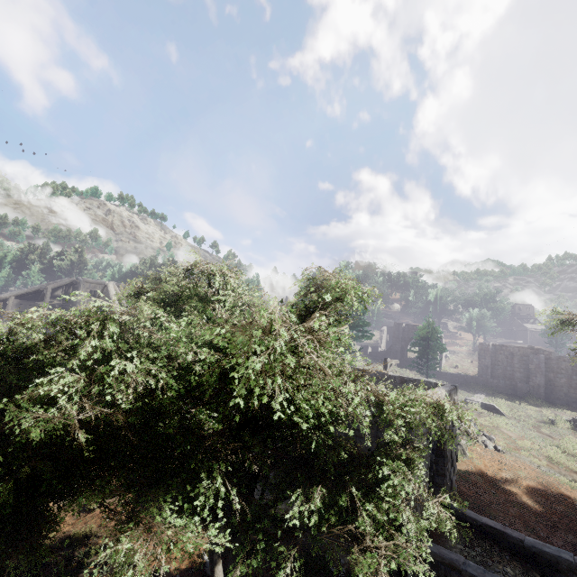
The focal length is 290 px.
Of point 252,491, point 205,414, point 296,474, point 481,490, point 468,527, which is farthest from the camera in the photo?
point 481,490

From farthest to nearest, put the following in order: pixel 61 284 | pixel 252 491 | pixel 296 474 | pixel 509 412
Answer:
pixel 61 284
pixel 509 412
pixel 252 491
pixel 296 474

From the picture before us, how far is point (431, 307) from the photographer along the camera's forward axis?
73250mm

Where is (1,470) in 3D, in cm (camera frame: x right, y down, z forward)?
(-412, 261, 414)

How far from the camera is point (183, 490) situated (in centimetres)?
470

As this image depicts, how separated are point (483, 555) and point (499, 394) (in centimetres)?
3043

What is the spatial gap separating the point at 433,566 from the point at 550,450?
17.5m

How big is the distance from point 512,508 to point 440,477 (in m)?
4.89

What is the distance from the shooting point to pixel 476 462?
642 inches

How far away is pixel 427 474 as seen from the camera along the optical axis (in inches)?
397

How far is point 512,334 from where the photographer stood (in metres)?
78.7

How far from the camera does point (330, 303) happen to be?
16.4 ft

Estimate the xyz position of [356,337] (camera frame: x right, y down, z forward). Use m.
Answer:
(6.23, 4.50, 26.42)

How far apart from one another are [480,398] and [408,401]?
1264 inches

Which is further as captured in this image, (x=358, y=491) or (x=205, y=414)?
(x=358, y=491)

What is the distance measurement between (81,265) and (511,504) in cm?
7754

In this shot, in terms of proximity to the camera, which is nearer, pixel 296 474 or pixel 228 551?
pixel 296 474

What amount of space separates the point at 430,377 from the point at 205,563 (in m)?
27.2

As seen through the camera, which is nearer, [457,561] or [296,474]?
[296,474]

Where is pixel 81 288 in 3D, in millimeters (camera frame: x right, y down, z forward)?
(-21135, -46, 29469)

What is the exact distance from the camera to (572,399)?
31266mm

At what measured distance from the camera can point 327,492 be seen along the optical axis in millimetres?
5008

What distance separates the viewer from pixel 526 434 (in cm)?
2312
